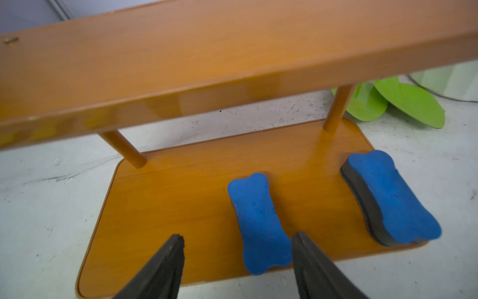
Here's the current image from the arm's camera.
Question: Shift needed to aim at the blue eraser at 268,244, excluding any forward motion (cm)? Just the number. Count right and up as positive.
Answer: (2.3, -2.8)

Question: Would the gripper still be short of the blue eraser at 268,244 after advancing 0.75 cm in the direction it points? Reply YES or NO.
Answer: YES.

